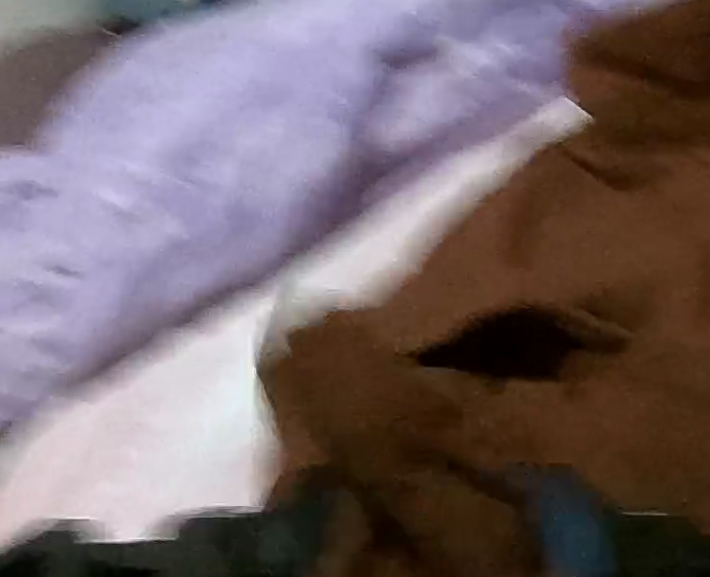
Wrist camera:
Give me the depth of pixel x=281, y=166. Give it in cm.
about 51.4cm

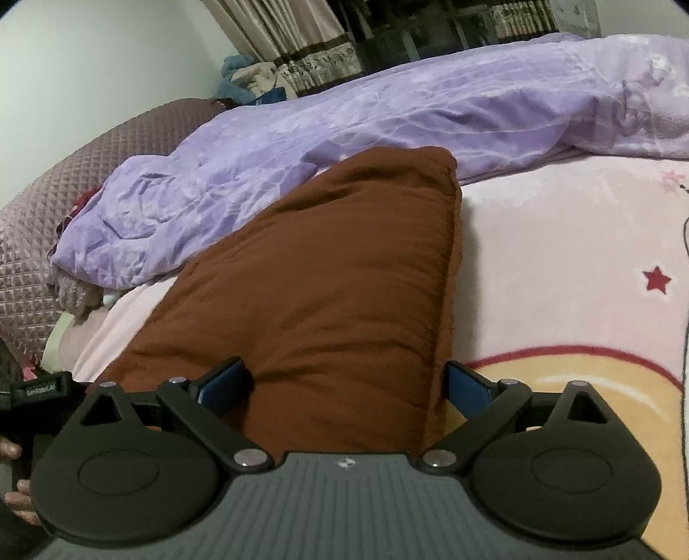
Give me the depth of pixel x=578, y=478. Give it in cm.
about 4.1cm

